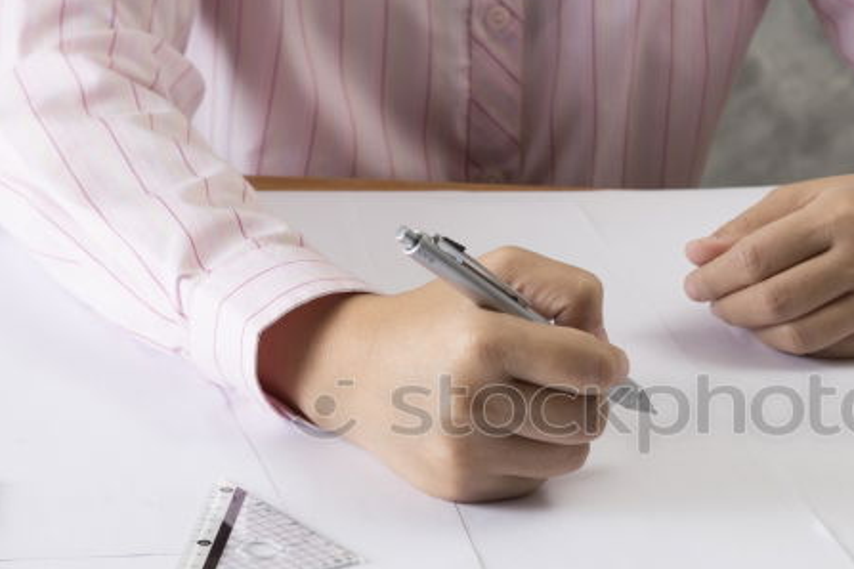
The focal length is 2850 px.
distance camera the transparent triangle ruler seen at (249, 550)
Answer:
99.5 cm
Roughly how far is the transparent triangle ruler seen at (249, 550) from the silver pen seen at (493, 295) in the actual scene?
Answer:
14.6 cm
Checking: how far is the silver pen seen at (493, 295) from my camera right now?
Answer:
107.2 cm
